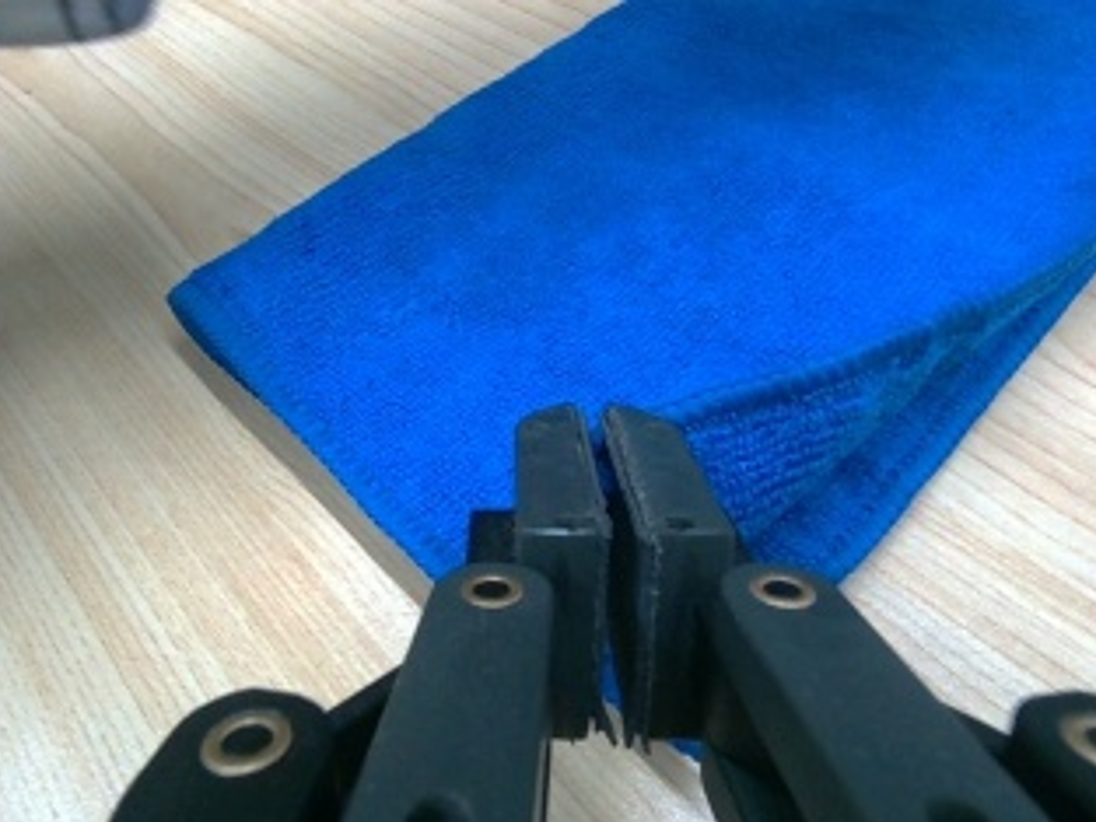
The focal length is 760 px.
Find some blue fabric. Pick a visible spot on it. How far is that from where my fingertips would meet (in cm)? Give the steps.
Where the fingertips would meet: pixel (584, 463), depth ~ 11.2 cm
Blue fabric: pixel (754, 225), depth ~ 17.9 cm
Ahead = object depth - fingertip depth = 17.9 - 11.2 = 6.7 cm
Right of the fingertips ~ 4.5 cm
Down from the fingertips ~ -5.2 cm
Distance = sqrt(ahead**2 + right**2 + down**2) = sqrt(6.7**2 + 4.5**2 + (-5.2)**2) = 9.6 cm
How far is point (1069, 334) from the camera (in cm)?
15.8
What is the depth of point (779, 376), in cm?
14.3
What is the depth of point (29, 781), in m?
0.13
